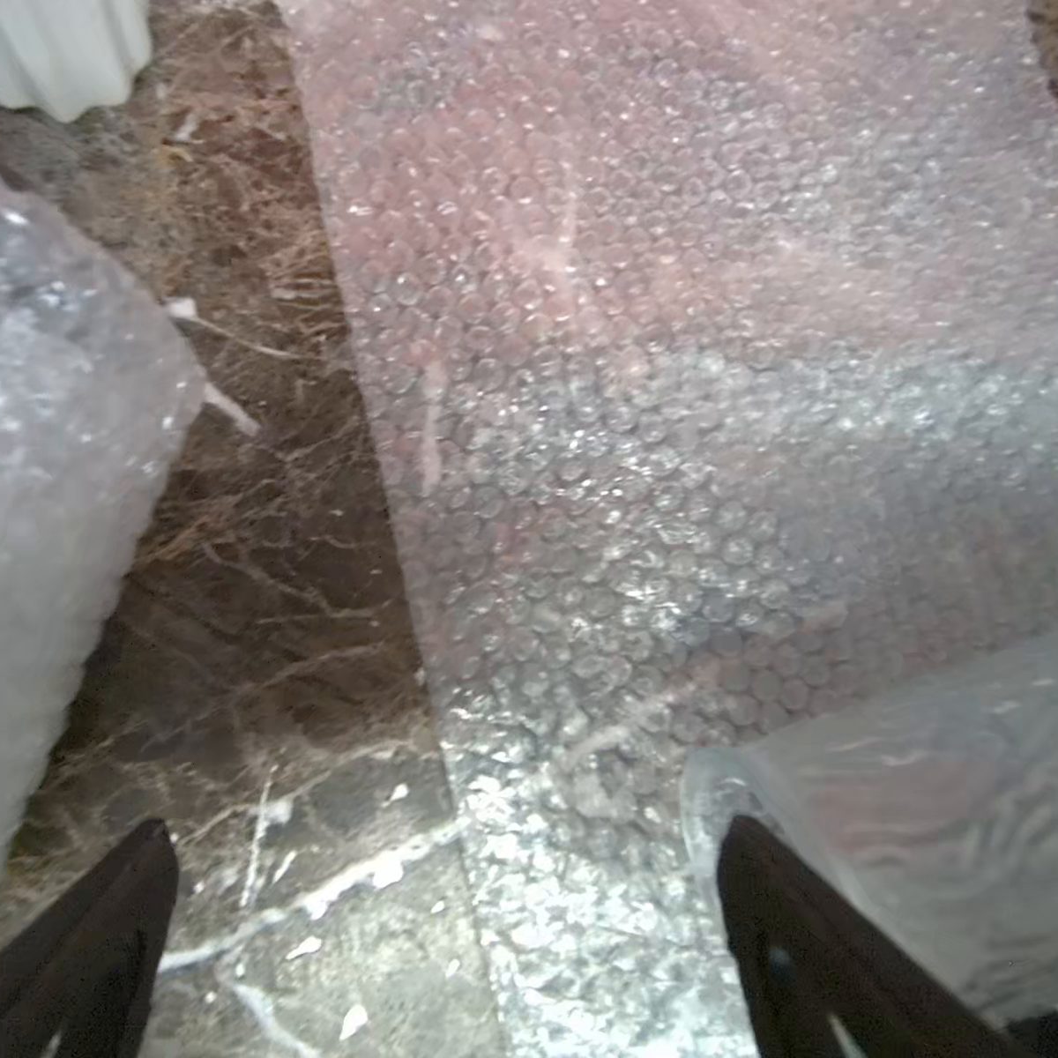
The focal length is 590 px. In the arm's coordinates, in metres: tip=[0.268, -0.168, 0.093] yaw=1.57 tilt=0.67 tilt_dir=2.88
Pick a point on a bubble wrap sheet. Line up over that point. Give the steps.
Bubble wrap sheet: pixel (772, 376)
Where the gripper would land: (391, 749)
Offset right in the picture ≈ 0.132 m
Offset up in the picture ≈ 0.112 m
Picture right, in the arm's axes = (cos(yaw), sin(yaw)) = (cos(1.57), sin(1.57)) = (0.001, 1.000)
Picture up, in the arm's axes = (-sin(yaw), cos(yaw)) = (-1.000, 0.001)
Move = offset right * picture right + offset up * picture up = 0.132 * (0.001, 1.000) + 0.112 * (-1.000, 0.001) = (-0.112, 0.132) m
Goal = tip + move = (0.268, -0.168) + (-0.112, 0.132) = (0.156, -0.036) m
Length of the move = sqrt((-0.112)^2 + 0.132^2) = 0.173 m
Already lined up (within 0.02 m)? 0.173 >= 0.02, so no
